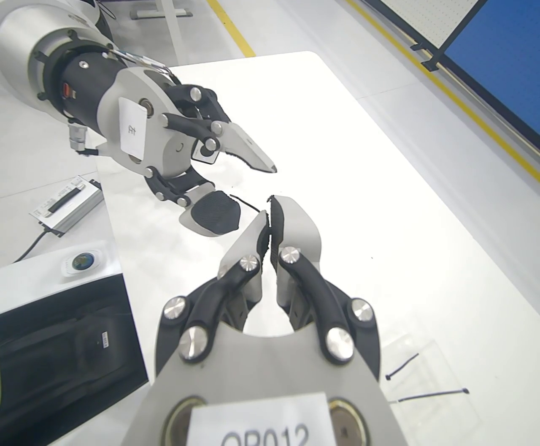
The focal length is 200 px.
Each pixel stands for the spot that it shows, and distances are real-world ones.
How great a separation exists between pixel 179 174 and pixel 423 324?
40.8 cm

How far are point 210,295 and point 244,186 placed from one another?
290mm

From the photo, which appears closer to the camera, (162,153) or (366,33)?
(162,153)

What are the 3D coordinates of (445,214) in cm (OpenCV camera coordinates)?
(35.1, 0.4, 39.3)

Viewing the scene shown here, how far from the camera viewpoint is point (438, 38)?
1670 millimetres

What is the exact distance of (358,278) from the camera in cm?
31.6

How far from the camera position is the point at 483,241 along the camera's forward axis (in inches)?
47.00

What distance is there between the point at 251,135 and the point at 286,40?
6.241ft

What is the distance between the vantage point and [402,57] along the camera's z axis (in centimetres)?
179.0

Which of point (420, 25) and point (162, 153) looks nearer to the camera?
point (162, 153)

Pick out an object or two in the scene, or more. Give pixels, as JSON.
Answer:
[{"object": "zip tie", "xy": [246, 204]}]

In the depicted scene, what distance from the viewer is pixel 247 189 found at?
0.347 m

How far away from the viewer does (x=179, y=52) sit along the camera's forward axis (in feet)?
4.232

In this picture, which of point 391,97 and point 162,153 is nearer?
point 162,153

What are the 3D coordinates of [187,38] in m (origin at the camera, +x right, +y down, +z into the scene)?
(-0.727, -1.436, 1.549)

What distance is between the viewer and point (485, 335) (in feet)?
1.013

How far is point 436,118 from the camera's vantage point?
5.039ft

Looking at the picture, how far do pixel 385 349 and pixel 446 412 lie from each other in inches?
4.35
